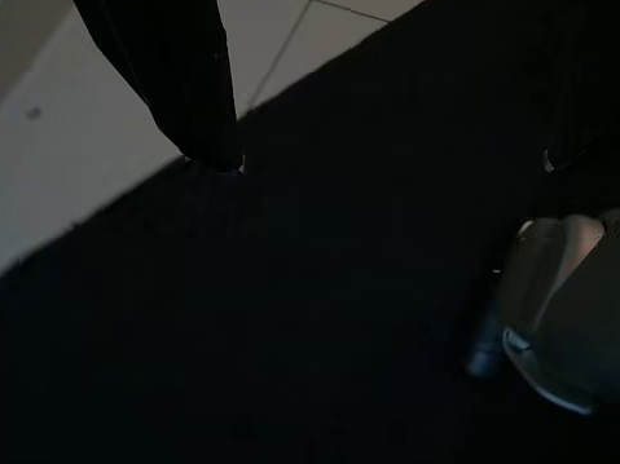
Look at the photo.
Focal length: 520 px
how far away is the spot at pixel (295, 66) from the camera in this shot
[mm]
763 mm
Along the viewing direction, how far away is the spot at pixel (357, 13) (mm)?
787 mm
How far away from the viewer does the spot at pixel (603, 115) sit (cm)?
8.6 cm
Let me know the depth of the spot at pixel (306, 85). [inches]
29.1 in
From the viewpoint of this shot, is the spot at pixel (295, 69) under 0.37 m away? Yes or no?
No
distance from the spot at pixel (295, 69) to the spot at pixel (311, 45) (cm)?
4.6 cm
